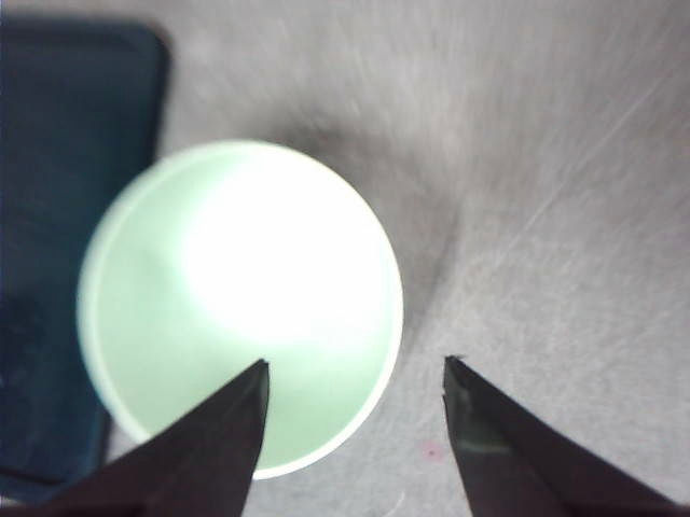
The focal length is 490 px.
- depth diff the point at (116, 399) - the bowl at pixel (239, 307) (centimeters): -4
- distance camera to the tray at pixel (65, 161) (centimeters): 27
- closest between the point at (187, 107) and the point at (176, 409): point at (176, 409)
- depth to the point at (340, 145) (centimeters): 25
